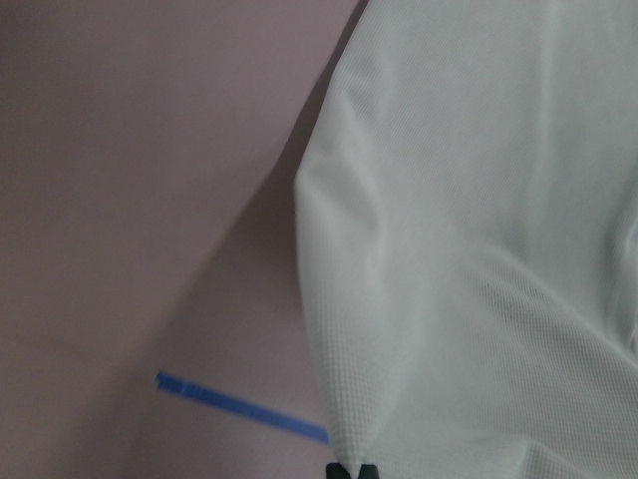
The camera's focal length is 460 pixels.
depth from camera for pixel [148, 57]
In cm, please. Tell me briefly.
About 26.6 cm.
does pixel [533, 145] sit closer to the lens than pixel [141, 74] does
nope
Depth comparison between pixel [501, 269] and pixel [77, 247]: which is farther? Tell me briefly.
Pixel [501, 269], I'd say.
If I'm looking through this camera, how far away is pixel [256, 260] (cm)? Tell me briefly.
29.7 cm, roughly.
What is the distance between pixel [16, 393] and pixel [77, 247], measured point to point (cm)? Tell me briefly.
Estimated: 8.9 cm.
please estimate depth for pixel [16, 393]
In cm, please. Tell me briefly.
Somewhere near 26.1 cm.
